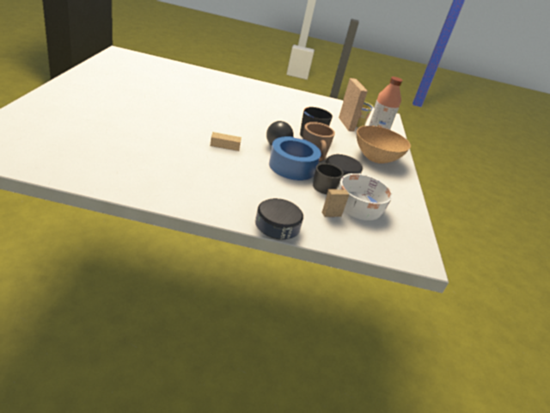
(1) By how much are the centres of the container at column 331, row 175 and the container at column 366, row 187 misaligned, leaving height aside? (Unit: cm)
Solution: 8.7 cm
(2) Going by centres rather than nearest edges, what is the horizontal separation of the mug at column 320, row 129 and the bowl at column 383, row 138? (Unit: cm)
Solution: 17.4 cm
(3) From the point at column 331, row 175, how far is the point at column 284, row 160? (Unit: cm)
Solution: 11.0 cm
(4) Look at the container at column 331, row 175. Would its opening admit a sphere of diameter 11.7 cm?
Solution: no
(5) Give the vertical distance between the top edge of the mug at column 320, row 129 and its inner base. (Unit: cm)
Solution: 6.2 cm
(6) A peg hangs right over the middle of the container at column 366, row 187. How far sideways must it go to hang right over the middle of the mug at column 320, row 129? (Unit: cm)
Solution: 21.0 cm
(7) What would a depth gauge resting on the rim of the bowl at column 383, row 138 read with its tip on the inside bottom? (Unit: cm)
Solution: 5.4 cm
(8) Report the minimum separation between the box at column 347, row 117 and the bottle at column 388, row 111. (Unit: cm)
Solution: 3.2 cm
